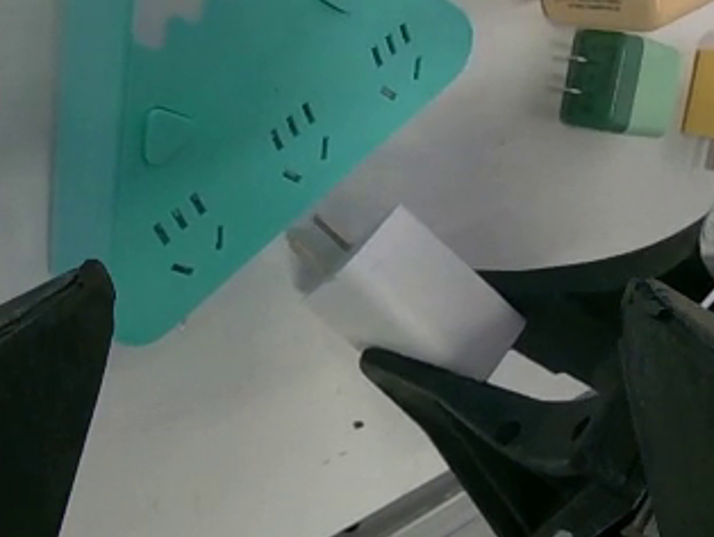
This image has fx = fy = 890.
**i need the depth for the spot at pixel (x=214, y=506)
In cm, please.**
31.9 cm

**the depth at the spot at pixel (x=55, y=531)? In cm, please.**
13.3 cm

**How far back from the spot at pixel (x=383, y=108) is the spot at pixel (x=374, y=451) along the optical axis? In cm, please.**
8.3 cm

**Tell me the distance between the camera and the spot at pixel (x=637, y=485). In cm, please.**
19.9 cm

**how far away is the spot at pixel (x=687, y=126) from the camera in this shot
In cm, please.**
42.0 cm

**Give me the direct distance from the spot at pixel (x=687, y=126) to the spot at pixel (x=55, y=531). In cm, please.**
36.7 cm

